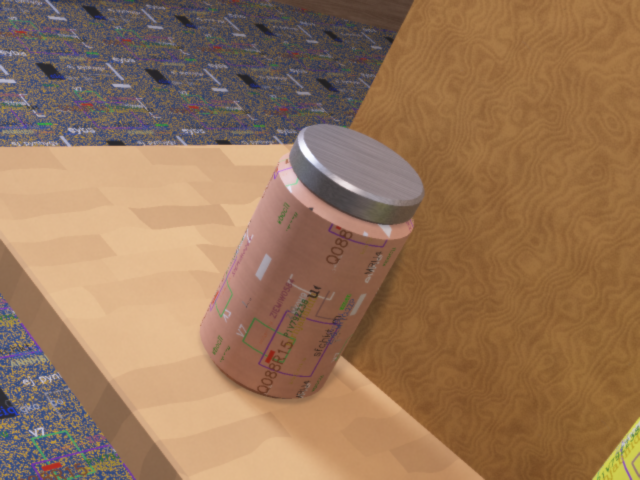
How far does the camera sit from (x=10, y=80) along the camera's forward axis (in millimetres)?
2559

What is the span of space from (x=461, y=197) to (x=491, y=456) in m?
0.143

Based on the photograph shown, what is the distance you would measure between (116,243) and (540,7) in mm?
274

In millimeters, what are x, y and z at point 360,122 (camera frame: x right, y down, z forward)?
(22, -65, 613)

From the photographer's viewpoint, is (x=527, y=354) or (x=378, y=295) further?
(x=378, y=295)

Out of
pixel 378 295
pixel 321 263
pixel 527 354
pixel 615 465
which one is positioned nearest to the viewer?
pixel 615 465

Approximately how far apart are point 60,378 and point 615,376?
1.377m

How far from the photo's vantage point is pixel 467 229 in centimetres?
58.8

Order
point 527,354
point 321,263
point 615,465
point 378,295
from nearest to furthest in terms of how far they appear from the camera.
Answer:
point 615,465 → point 321,263 → point 527,354 → point 378,295

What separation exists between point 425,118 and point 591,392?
166 mm

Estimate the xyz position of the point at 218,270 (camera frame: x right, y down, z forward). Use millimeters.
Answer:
(-61, 18, 669)

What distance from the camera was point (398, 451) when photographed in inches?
23.52

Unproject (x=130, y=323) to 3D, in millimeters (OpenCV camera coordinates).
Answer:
(-100, 44, 588)

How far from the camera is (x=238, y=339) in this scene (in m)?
0.569

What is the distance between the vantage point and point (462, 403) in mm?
609

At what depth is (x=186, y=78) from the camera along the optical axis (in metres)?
2.997

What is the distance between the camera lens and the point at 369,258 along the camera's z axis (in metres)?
0.541

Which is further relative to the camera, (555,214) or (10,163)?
(10,163)

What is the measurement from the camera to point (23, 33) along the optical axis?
2792 mm

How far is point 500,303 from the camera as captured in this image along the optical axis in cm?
58.5

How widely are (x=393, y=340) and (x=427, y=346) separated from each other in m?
0.022

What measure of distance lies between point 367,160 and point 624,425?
18.6cm

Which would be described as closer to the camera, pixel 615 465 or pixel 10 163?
pixel 615 465
